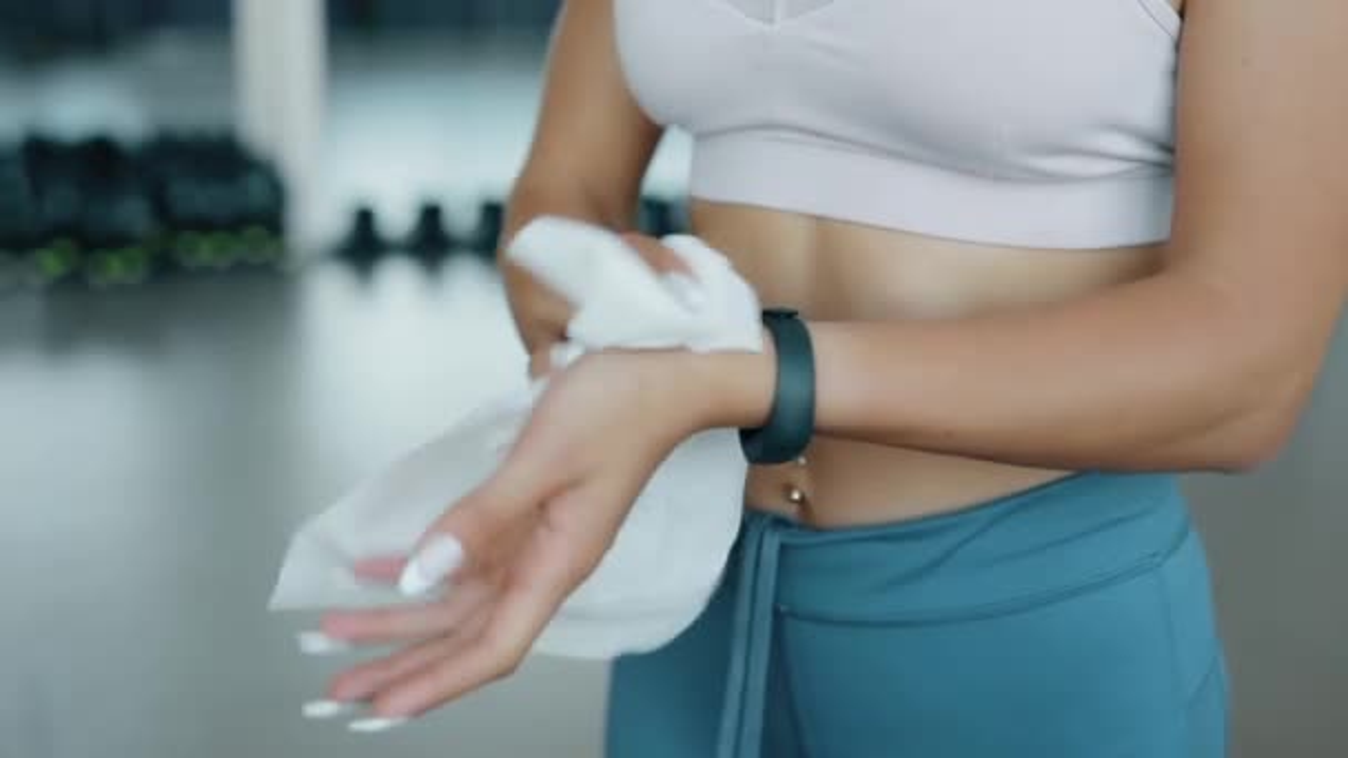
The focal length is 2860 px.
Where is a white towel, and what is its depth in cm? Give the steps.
Pixel: (475, 448)
Edge pixels: (276, 608), (754, 298)
Apparent size = √((754 - 276)² + (608 - 298)²) = 570 px
Physical size ≈ 25.4 cm
Distance = focal length × physical size / apparent size = 2860 × 25.4 / 570 = 127.4 cm
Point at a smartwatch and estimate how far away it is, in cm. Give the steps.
Pixel: (785, 393)
Edge pixels: (777, 462), (794, 311)
Apparent size = √((794 - 777)² + (462 - 311)²) = 152 px
Physical size ≈ 6.5 cm
Distance = focal length × physical size / apparent size = 2860 × 6.5 / 152 = 122.3 cm
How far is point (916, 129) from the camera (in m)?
1.346
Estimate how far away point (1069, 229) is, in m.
1.370
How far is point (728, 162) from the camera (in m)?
1.456
